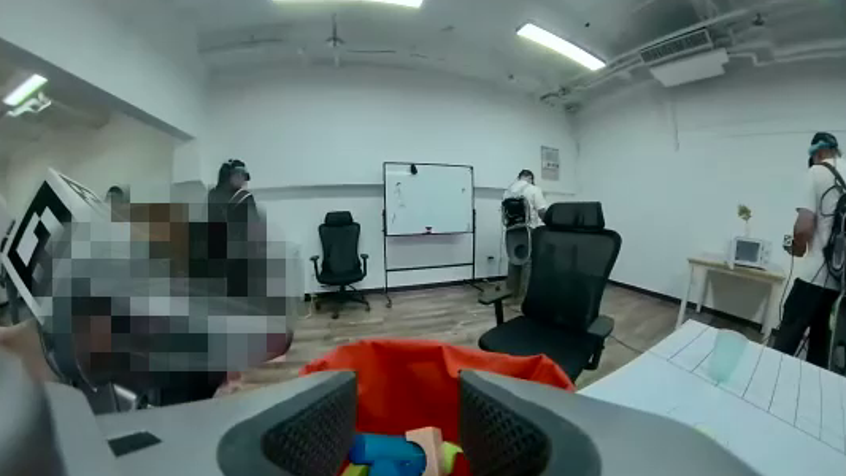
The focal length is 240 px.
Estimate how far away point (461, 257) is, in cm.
335.6
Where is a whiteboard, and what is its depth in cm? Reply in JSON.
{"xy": [432, 202], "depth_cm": 302.3}
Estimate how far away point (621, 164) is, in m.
2.826
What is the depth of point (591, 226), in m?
1.105
